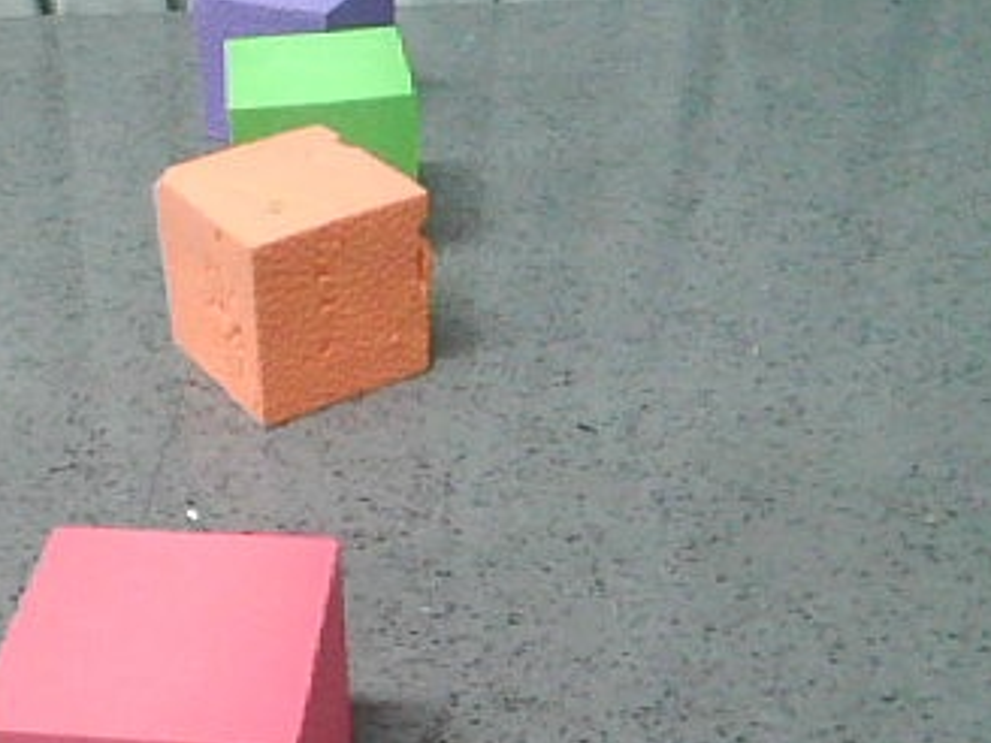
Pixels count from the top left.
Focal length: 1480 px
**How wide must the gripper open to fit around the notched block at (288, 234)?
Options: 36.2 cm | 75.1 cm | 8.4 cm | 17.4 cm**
8.4 cm

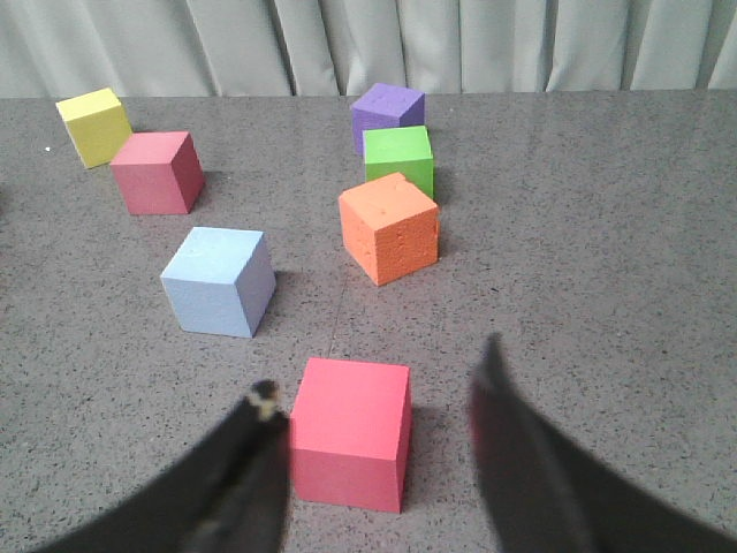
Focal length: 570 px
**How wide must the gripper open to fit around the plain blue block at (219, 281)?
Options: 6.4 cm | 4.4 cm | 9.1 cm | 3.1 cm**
9.1 cm

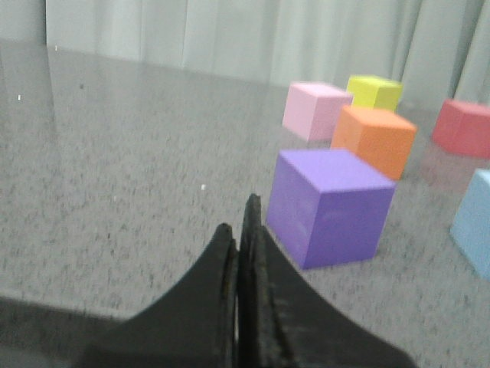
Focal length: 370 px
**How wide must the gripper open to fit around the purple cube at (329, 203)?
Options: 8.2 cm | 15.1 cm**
8.2 cm

